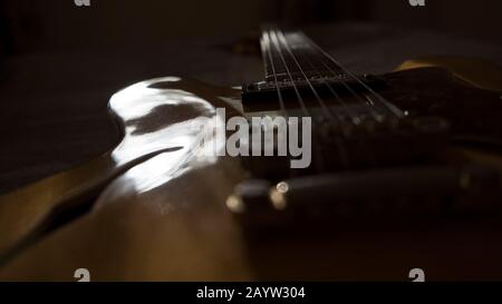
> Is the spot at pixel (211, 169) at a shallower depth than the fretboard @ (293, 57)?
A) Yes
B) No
A) Yes
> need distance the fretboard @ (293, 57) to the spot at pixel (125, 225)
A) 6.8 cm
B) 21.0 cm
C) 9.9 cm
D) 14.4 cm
B) 21.0 cm
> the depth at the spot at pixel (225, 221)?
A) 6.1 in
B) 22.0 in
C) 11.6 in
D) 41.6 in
C) 11.6 in
